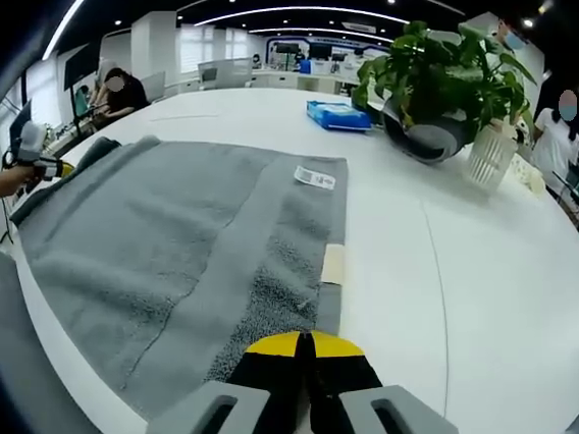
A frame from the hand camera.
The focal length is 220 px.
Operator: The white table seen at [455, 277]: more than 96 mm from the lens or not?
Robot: yep
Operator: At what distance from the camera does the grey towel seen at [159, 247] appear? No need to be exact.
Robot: 158 mm
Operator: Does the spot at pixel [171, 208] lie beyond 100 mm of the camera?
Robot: yep
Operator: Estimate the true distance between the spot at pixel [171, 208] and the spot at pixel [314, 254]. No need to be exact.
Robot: 151 mm
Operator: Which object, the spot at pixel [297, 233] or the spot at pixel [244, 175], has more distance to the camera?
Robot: the spot at pixel [244, 175]
